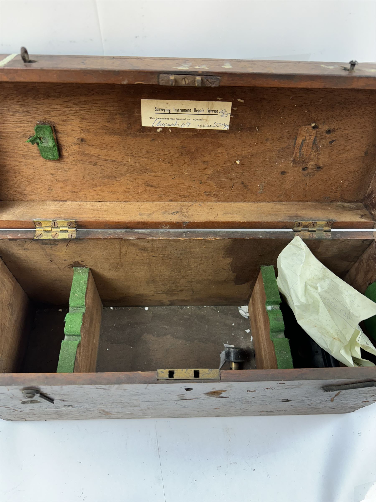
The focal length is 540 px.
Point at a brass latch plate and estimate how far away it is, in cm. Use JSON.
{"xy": [188, 374], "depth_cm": 52.6}
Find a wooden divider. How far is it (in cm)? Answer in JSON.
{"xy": [81, 325], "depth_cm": 62.5}
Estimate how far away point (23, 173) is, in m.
0.621
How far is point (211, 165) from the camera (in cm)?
63.1
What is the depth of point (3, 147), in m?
0.599
